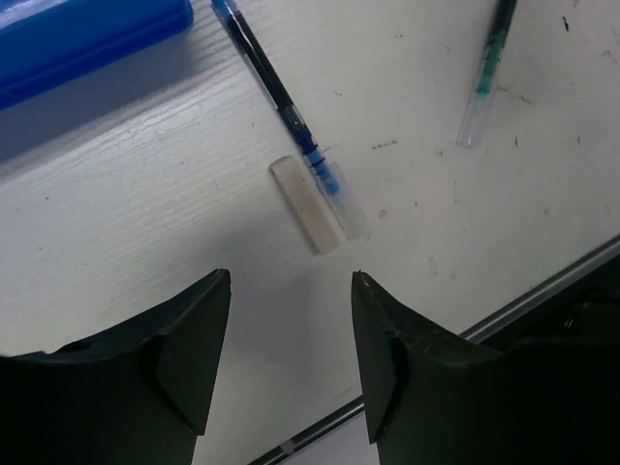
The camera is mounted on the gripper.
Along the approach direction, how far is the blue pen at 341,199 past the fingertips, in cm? I'd say 7.3 centimeters.
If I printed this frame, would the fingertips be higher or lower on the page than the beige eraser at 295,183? In the frame, the fingertips appear lower than the beige eraser at 295,183.
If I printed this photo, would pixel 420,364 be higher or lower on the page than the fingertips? In the photo, pixel 420,364 appears lower than the fingertips.
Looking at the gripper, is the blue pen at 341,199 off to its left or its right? Right!
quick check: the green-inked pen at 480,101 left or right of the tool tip I'd say right.
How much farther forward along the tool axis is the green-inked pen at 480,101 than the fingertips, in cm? Approx. 12.6 centimeters.
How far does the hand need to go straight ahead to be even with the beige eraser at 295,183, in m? About 0.073 meters, forward only.
